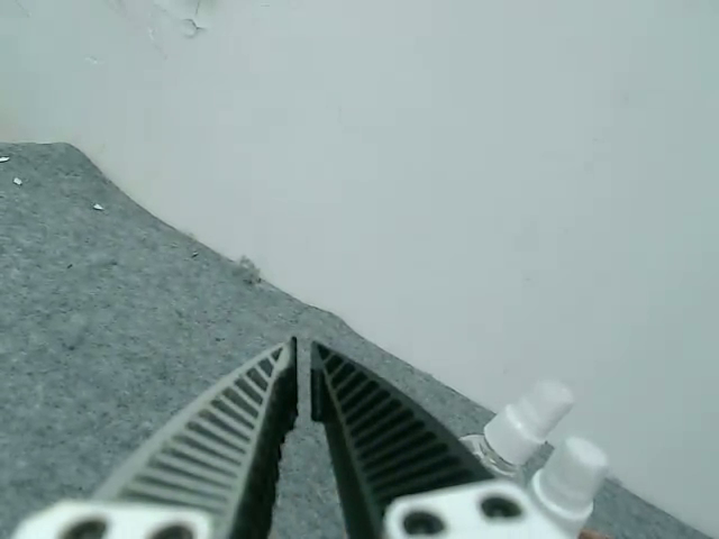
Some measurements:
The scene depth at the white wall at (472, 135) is 425 millimetres.
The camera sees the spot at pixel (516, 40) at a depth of 395 millimetres.
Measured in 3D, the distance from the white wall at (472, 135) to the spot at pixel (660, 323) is 226 millimetres.
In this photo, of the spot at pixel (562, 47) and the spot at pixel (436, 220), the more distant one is the spot at pixel (436, 220).
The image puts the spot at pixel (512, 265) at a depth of 454 millimetres.
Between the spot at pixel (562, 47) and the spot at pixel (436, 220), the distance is 165 millimetres.
